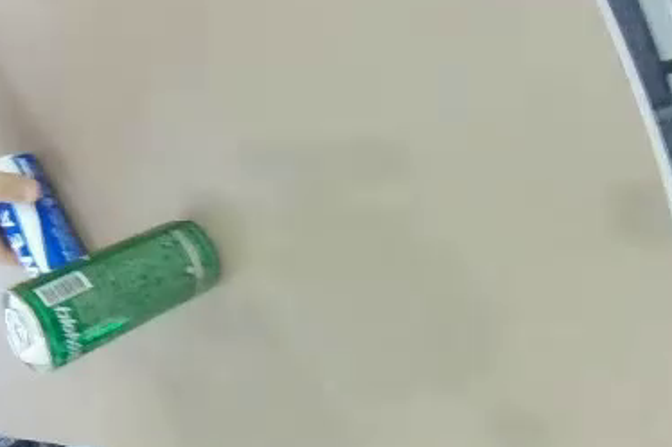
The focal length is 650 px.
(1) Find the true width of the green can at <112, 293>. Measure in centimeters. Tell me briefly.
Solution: My estimate is 4.7cm.
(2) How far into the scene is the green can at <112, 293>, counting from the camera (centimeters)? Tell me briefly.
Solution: Looks like 34.0cm.
